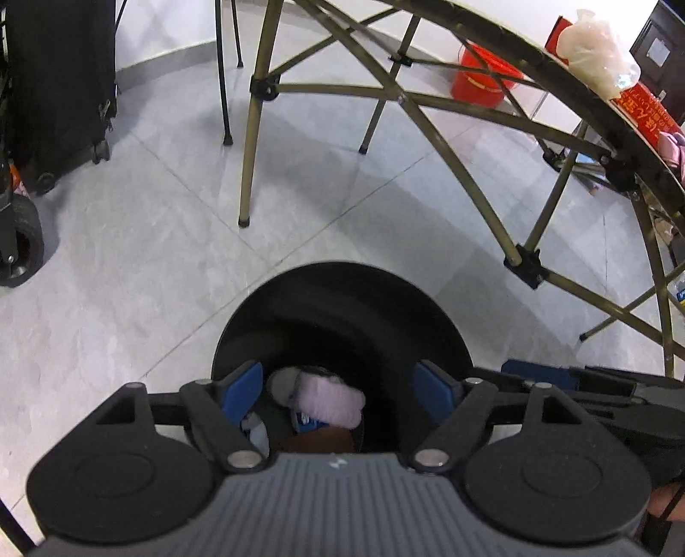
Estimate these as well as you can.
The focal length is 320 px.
> How far from the spot at (x=484, y=327) is the spot at (x=512, y=53) in cm? No need to be exact.
Approximately 58 cm
> Camera-to-spot at (x=512, y=53) range in cm? No need to be exact.
Approximately 13 cm
> For this image, determine the depth of the spot at (x=165, y=325). In cm, please. No need to be exact.
Approximately 48 cm
> What is the Euclidean distance between the spot at (x=165, y=325) and the spot at (x=294, y=391) in cm? No need to be exact.
Approximately 25 cm
> More than 22 cm between the camera and the spot at (x=294, y=391)?
Yes
> Next, the distance between the spot at (x=283, y=436) and the spot at (x=538, y=278). In cm, please. No need to be exact.
Approximately 39 cm
> Compute the depth difference, the spot at (x=484, y=327) minus the spot at (x=538, y=278). In cm, please. No need to be exact.
Approximately 34 cm
